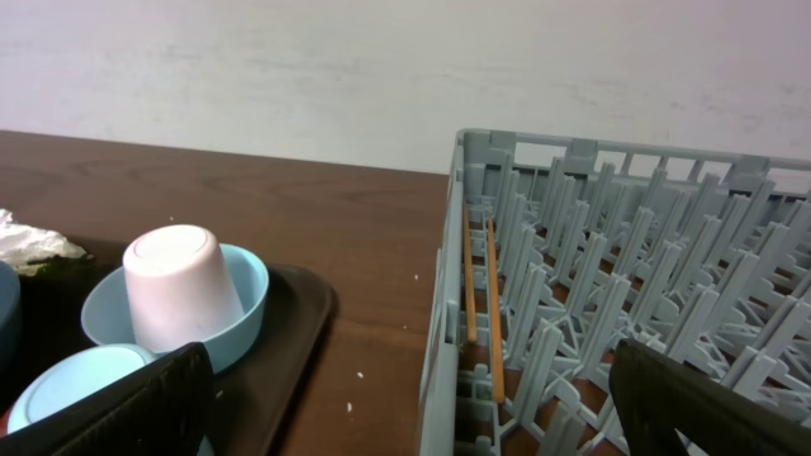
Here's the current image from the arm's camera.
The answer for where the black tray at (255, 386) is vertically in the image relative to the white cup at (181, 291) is down.
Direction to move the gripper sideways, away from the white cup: right.
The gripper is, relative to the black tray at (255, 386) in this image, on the right.
